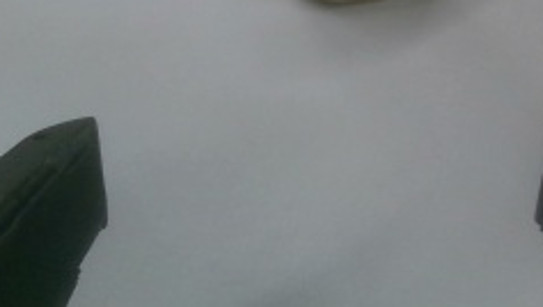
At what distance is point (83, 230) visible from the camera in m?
0.086

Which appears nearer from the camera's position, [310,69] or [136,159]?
[136,159]

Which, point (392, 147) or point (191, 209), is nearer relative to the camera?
point (191, 209)

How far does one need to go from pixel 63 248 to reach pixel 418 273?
0.116 metres

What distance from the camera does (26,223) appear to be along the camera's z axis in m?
0.069

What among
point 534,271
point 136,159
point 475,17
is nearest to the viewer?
point 534,271

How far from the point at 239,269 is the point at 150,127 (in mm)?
70

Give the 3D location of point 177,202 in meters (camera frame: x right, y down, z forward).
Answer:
(-0.033, 0.017, 0.175)

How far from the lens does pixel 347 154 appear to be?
0.191m

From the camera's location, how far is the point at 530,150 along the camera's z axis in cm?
19.5

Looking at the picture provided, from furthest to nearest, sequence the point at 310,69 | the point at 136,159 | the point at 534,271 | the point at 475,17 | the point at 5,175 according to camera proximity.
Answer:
the point at 475,17, the point at 310,69, the point at 136,159, the point at 534,271, the point at 5,175

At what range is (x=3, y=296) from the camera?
0.211 feet

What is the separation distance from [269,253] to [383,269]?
0.037 meters

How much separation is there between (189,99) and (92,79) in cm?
4.4

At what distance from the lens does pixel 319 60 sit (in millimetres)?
226

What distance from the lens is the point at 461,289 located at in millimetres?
158

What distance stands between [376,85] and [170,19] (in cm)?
10.6

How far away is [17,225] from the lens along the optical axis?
0.067 meters

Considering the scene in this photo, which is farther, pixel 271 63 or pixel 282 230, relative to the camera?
pixel 271 63

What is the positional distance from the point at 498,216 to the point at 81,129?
0.145m

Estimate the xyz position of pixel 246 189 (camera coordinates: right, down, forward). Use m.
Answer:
(-0.009, 0.012, 0.179)

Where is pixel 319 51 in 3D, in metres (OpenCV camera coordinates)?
(0.022, -0.048, 0.230)

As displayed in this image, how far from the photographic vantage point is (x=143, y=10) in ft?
0.809
